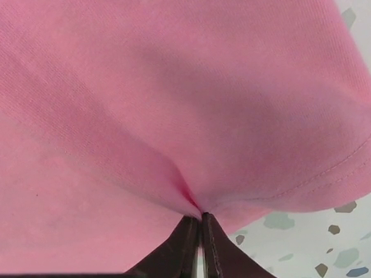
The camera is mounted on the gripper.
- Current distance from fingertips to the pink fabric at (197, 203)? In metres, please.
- 0.008 meters
